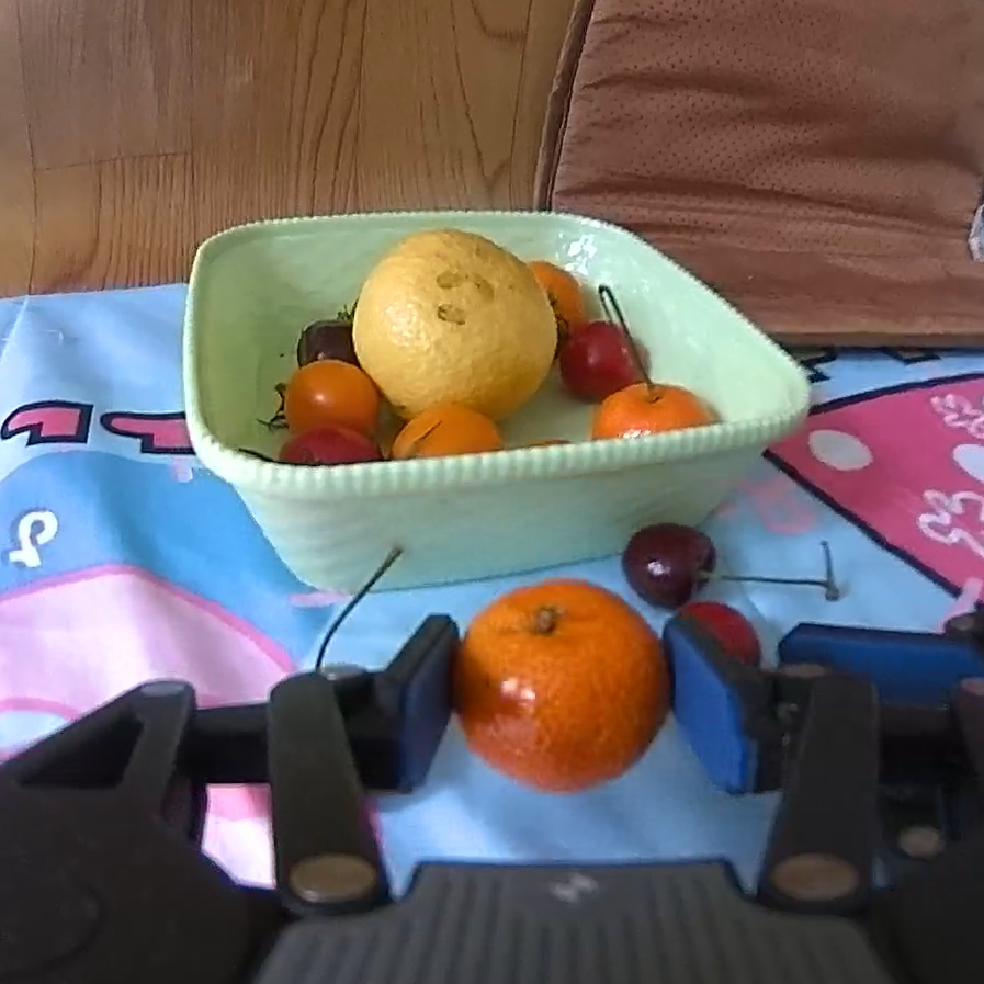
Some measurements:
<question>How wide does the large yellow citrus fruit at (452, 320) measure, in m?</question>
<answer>0.065 metres.</answer>
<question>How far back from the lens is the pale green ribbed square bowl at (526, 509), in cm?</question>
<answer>19.9 centimetres.</answer>
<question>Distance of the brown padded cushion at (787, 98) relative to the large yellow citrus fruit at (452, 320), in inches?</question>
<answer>13.0 inches.</answer>
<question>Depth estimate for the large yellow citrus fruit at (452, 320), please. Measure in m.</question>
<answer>0.240 metres.</answer>
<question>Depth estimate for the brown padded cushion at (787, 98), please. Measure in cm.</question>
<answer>46.2 centimetres.</answer>
